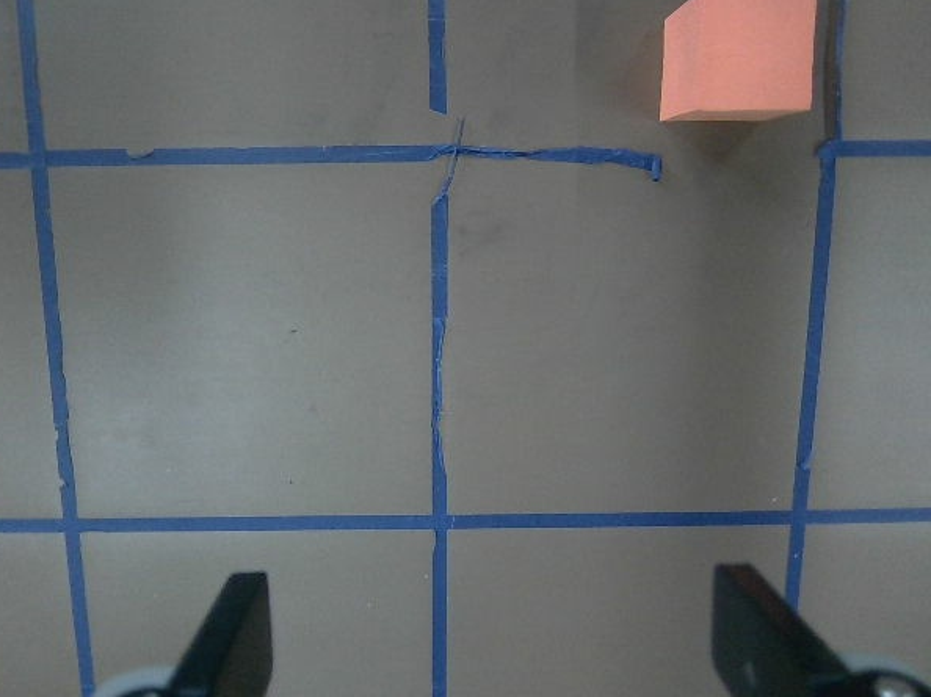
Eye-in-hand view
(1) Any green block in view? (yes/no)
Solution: No
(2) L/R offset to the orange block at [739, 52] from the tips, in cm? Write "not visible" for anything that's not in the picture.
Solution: Right 14.4 centimetres
